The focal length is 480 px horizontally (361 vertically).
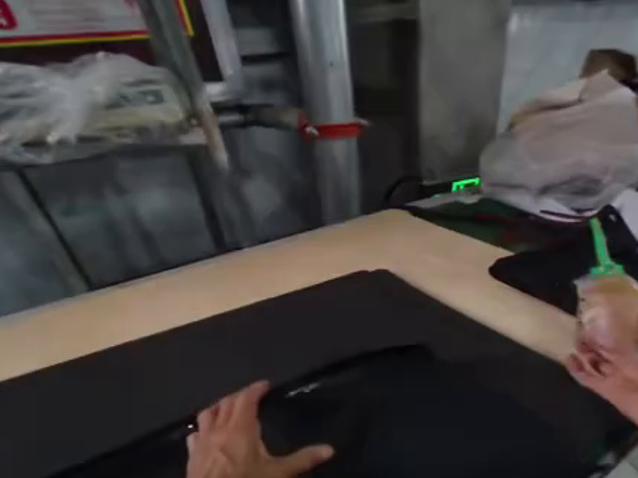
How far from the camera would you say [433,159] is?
122.7 centimetres

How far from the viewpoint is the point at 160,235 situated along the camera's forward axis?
175.6 cm

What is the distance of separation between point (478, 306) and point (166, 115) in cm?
59.7

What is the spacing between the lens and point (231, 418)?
37.7cm

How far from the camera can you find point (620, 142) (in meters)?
0.77

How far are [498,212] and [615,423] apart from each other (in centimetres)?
60.4

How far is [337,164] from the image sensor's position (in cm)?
116.0

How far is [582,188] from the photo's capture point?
2.835 ft

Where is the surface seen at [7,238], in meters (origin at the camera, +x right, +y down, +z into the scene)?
(-0.822, 0.005, 1.356)

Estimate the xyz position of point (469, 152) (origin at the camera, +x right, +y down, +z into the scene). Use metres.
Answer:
(0.396, -0.300, 1.234)

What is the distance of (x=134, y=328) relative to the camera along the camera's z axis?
60.1 centimetres

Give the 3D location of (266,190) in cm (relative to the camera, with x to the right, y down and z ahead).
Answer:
(-18.4, -23.0, 178.7)

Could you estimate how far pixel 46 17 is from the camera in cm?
102.4

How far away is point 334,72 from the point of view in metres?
1.04

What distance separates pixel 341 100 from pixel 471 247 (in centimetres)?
57.7
